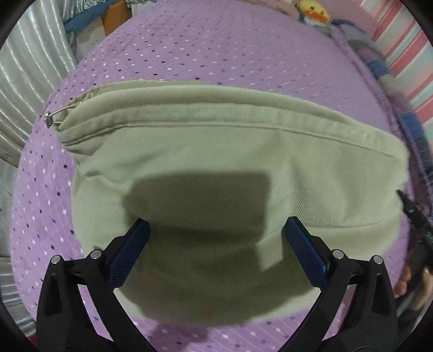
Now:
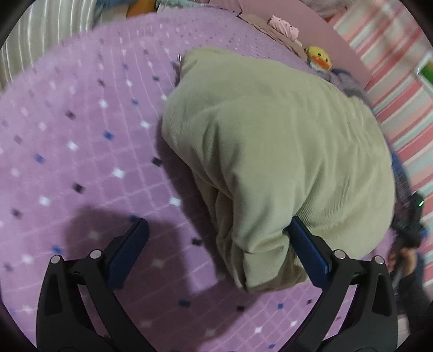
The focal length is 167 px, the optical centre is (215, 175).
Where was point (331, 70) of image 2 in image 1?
[330, 22]
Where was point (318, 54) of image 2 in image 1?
[311, 8]
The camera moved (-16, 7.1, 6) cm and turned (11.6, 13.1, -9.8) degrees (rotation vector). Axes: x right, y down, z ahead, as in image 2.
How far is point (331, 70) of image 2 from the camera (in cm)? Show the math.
Match in image 1: (330, 22)
Lens distortion: too large to triangulate
Depth by eye ≈ 112.2 cm
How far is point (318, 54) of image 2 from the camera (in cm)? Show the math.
Match in image 1: (311, 8)
Lens distortion: too large to triangulate
Depth by eye ≈ 106.4 cm
